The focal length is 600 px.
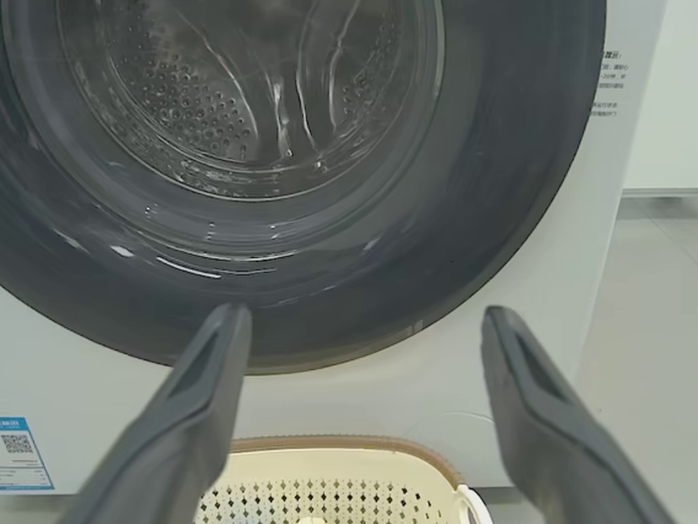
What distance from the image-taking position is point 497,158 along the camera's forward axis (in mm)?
405

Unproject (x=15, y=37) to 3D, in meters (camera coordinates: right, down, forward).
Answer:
(-0.226, -0.152, 0.405)

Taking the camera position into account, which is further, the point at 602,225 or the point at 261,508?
the point at 261,508

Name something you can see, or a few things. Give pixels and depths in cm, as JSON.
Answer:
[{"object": "basket", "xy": [377, 464], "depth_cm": 54.8}, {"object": "door", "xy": [522, 54], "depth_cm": 37.0}]

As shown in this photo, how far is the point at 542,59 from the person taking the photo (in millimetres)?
367

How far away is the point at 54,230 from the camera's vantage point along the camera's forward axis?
0.455 meters

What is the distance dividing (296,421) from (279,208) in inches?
8.20

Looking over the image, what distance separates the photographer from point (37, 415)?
0.569m

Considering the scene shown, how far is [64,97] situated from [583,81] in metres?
0.357

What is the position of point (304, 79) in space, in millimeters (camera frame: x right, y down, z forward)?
(-35, -140, 462)

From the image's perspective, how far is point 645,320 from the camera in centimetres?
93.3

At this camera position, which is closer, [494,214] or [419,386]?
[494,214]

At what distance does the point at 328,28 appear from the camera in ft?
1.432

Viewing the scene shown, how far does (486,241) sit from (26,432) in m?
0.461

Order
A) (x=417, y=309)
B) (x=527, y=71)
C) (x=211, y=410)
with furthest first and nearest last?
(x=417, y=309) → (x=527, y=71) → (x=211, y=410)

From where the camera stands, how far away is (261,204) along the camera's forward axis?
50.0 centimetres

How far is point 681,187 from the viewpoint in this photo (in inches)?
46.92

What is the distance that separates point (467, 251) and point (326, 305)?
114 mm
